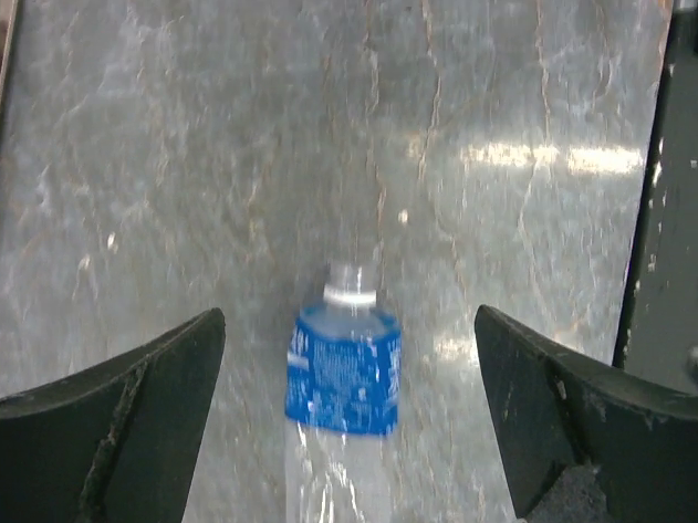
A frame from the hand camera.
front-most of point (185,170), point (189,404): Point (189,404).
point (105,218) to point (185,170) straight line: 0.07m.
straight-line distance point (597,309) to point (560,177): 0.09m.
depth at point (597,309): 0.28m.
Distance (point (534,254), point (189,404)): 0.24m.
